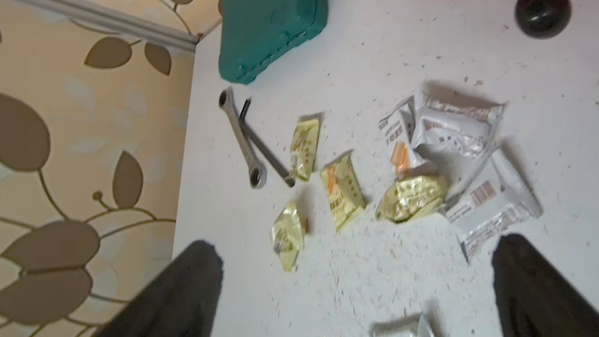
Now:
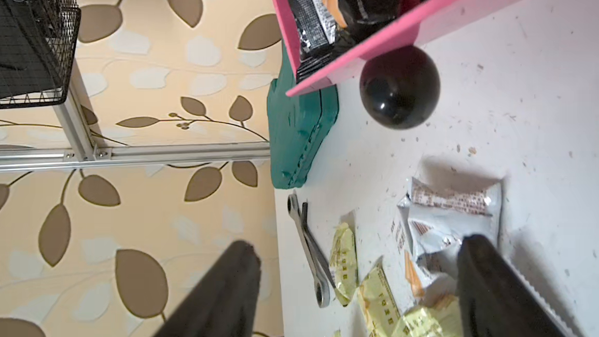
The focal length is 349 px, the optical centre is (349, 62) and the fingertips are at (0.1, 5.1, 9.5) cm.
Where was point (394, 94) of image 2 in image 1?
[547, 14]
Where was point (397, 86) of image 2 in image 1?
[551, 11]
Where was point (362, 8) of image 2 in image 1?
out of view
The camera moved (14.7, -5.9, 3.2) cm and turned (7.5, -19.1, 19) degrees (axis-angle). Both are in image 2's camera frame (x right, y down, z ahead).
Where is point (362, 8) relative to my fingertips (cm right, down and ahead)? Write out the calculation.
Match in image 1: out of view, so can't triangulate
Depth ≈ 12.7 cm
Right of the camera = (x − centre x) × depth / focal length = (362 − 349) × 12.7 / 349 = 0.5 cm
Down from the camera = (y − centre y) × depth / focal length = (8 − 62) × 12.7 / 349 = -2.0 cm
Offset = (right, down, depth) − fingertips = (0.5, -2.0, 12.7) − (0.1, 5.1, 9.5) = (0.4, -7.1, 3.2) cm
Between the fingers? no
